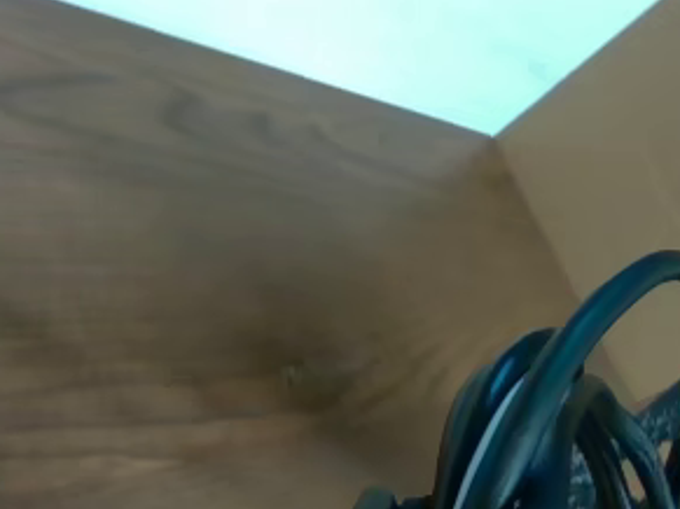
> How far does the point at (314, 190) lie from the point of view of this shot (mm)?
676 mm
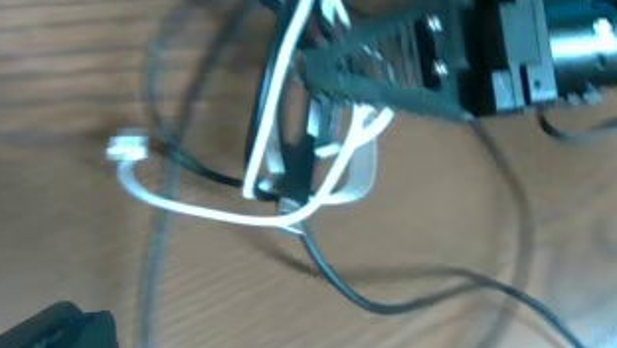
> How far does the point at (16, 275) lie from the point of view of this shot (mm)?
285 mm
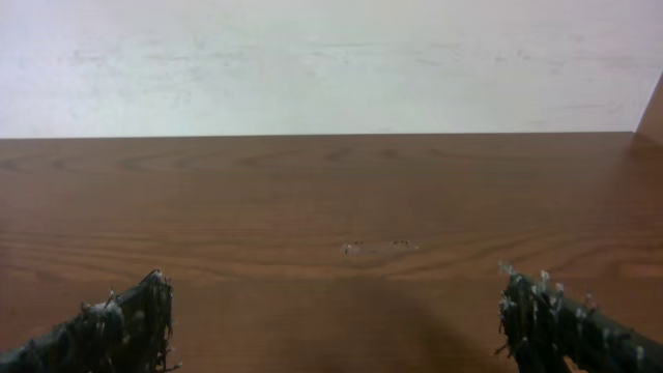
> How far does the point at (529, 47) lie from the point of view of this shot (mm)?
543 mm
